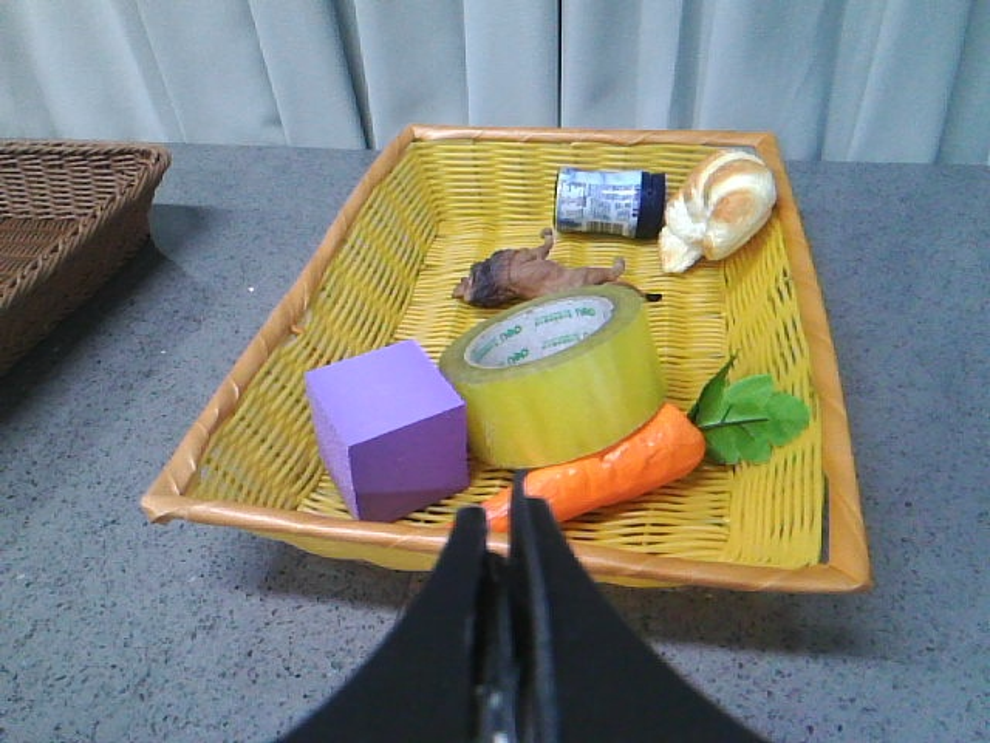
Input: How far must you still advance to be level with the toy carrot at (x=733, y=424) in inches? Digits only.
Output: 9.7
Input: From the TCP, which is closer: the purple block at (x=390, y=418) or the orange carrot at (x=665, y=449)?
Output: purple block
Input: On which side, left or right, of the fingers is the tape at (x=559, y=375)?
Output: right
